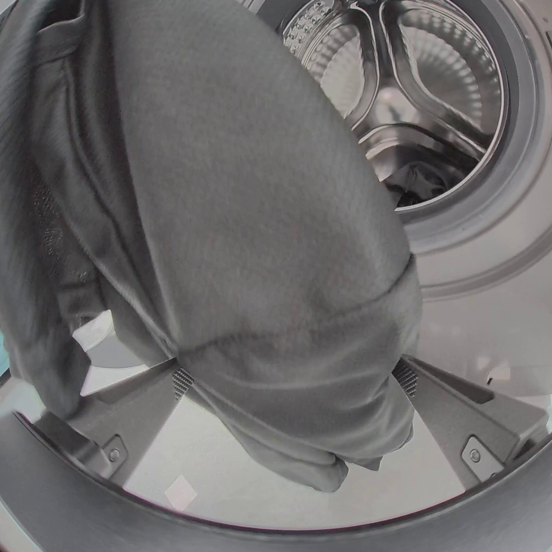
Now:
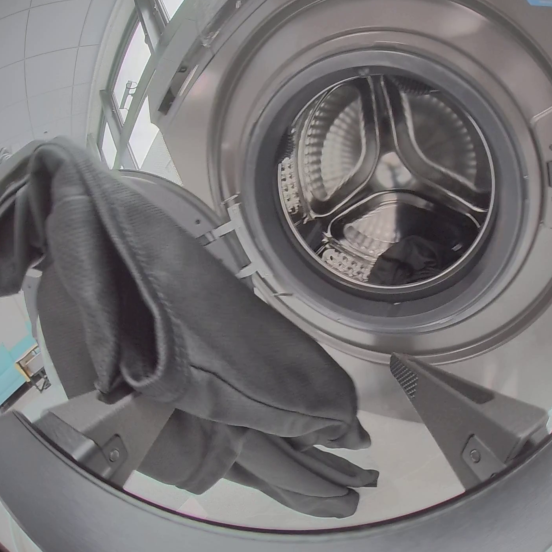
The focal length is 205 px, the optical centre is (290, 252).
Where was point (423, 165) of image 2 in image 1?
[427, 100]
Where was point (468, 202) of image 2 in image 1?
[476, 144]
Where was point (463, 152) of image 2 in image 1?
[467, 91]
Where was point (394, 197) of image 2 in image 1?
[396, 133]
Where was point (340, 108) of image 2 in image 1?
[339, 47]
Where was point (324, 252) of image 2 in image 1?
hidden
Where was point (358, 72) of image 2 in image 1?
out of view
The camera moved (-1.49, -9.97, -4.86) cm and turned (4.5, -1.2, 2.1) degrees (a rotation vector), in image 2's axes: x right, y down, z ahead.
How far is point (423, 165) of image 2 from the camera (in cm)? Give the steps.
Match in image 1: (427, 100)
Lens distortion: too large to triangulate
Estimated depth ~ 35.6 cm
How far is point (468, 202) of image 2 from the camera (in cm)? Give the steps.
Match in image 1: (476, 144)
Lens distortion: too large to triangulate
Estimated depth ~ 34.4 cm
